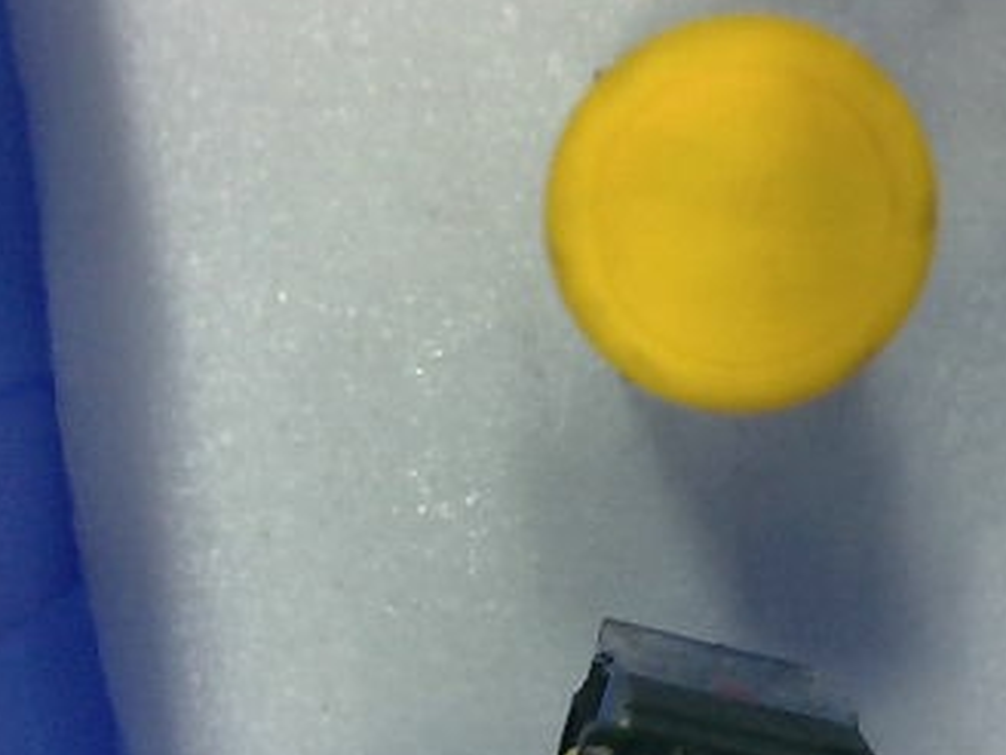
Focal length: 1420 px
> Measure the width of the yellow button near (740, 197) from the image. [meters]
0.044 meters
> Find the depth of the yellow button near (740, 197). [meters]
I'd estimate 0.158 meters.
